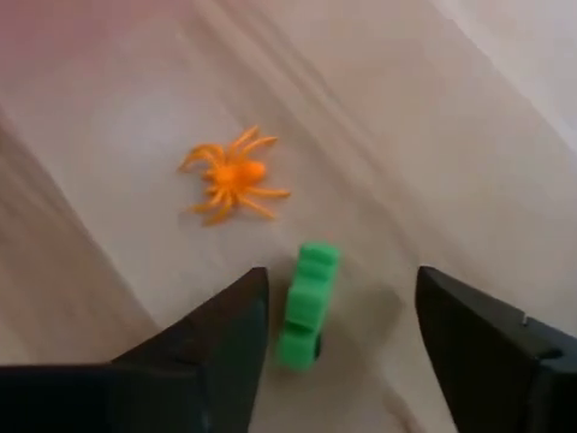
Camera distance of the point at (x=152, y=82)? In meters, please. about 0.129 m
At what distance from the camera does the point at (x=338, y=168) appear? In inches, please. about 4.8 in
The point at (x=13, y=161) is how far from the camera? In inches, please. about 5.0 in
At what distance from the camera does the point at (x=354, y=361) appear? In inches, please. about 4.4 in
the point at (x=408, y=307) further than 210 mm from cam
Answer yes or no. no
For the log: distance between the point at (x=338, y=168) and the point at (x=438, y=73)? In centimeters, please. about 4.5 cm
